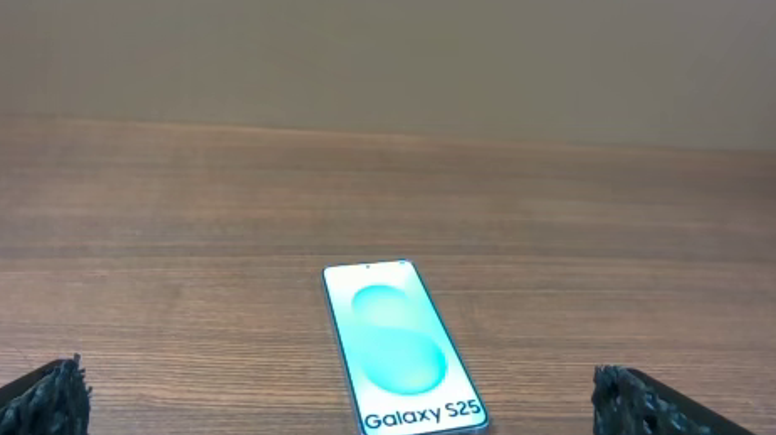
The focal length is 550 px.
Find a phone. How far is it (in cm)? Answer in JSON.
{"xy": [415, 400], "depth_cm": 29.2}
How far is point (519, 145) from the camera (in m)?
0.62
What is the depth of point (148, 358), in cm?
31.3
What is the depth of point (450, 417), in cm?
28.4
